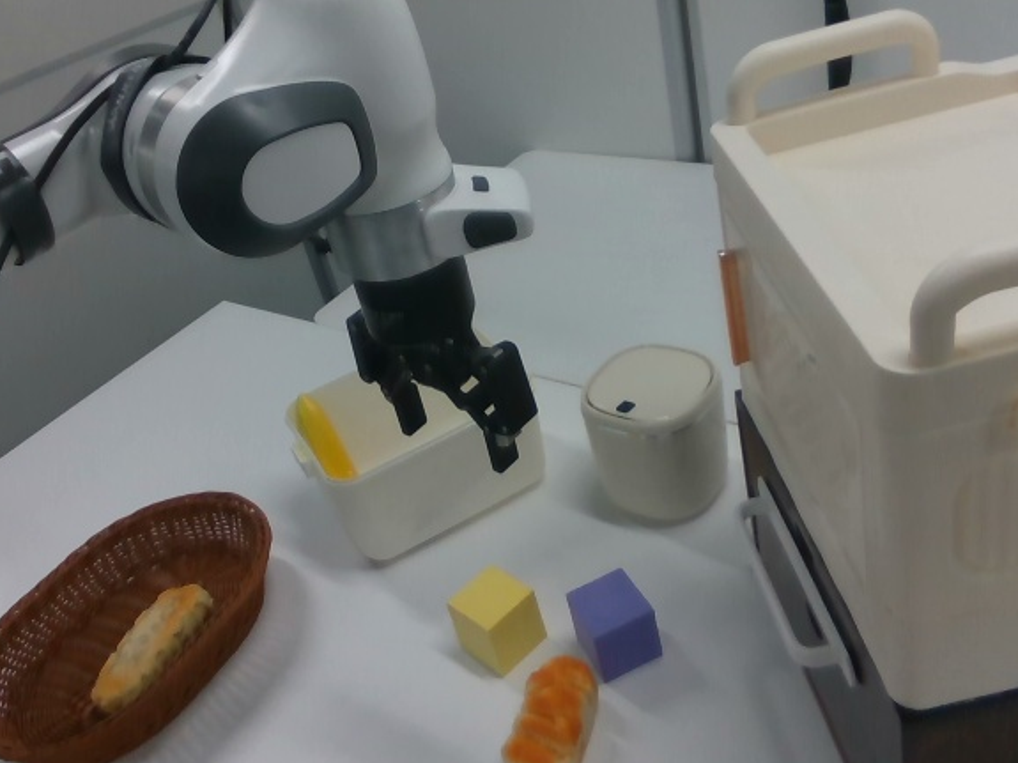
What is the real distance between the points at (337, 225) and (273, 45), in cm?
12.1
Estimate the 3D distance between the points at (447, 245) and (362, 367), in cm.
17.2
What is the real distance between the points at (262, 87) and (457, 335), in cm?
21.3
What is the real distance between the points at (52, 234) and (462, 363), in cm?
26.0
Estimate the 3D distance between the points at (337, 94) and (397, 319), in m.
0.161
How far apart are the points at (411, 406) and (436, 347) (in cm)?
10.2
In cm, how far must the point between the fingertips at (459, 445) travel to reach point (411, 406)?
4.8
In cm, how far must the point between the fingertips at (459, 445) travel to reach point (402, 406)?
5.1
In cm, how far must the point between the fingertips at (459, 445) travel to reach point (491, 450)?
5.2
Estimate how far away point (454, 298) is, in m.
0.685
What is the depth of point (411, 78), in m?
0.604
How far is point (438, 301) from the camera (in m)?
0.678
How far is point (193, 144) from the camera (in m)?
0.540
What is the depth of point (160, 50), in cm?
63.7
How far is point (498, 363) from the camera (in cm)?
68.8
